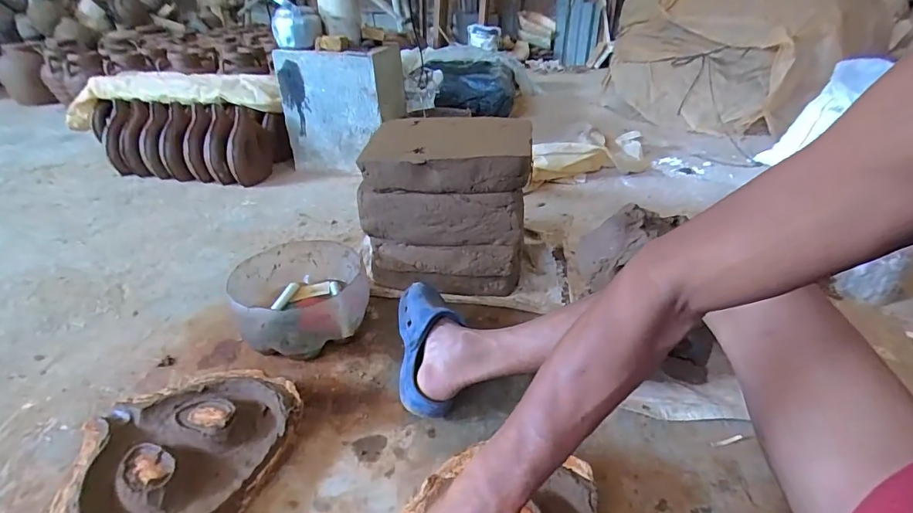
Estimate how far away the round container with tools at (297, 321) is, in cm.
83.2
